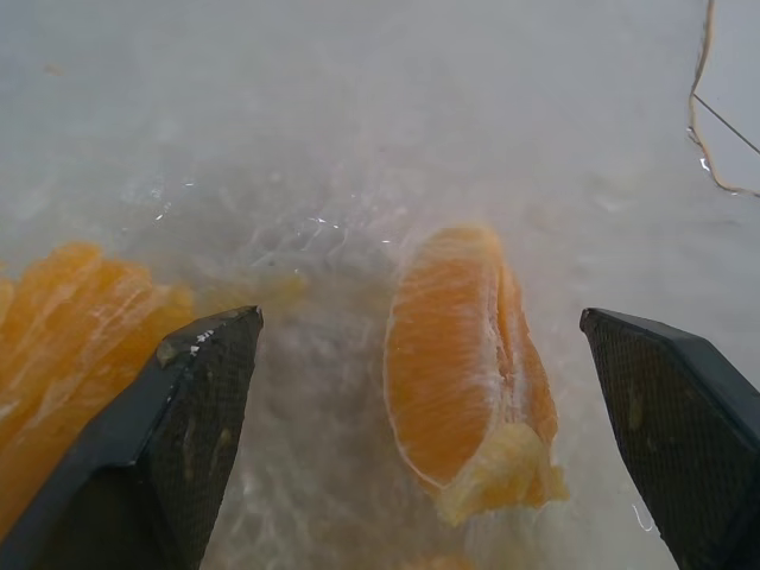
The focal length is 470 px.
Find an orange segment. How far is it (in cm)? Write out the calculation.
Pixel: (468, 397)
Opposite edges: (427, 241), (497, 508)
Size in pixels = √((497 − 427)² + (508 − 241)²) = 276 px
Actual size ≈ 5.7 cm
Depth = focal length × actual size ÷ size in pixels = 470 × 5.7 ÷ 276 = 9.7 cm
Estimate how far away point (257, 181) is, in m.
0.120
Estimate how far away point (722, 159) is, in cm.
16.3
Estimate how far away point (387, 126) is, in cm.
13.5
